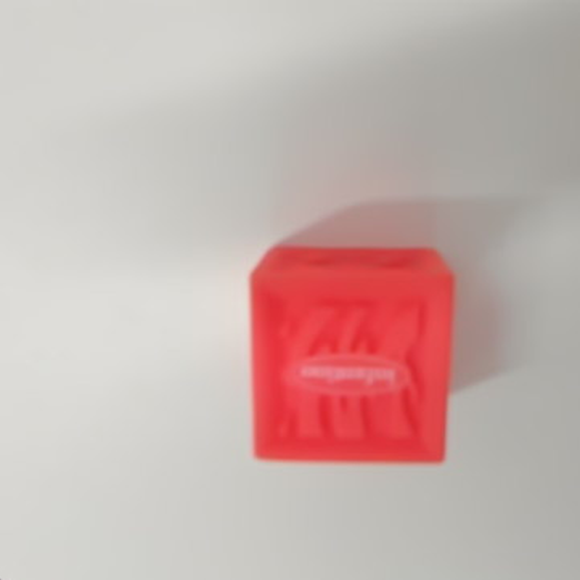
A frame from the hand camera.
Prompt: What does the red cube measure across?
A: 18.8 in
B: 4.3 in
C: 2.1 in
D: 9.0 in
Response: C: 2.1 in

Prompt: Give me the depth of the red cube.
A: 8.5 in
B: 5.1 in
Response: A: 8.5 in

